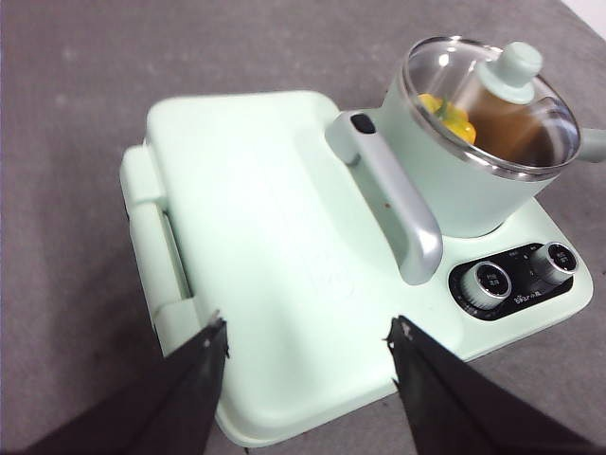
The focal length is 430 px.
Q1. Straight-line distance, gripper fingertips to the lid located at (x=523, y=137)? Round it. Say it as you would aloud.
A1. Thirty-three centimetres.

